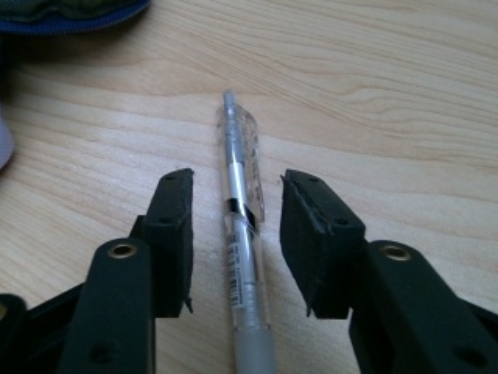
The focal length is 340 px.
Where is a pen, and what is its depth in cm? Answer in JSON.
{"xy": [238, 137], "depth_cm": 13.3}
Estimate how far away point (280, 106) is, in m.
0.152
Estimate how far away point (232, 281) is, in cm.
10.9
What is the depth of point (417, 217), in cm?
12.7
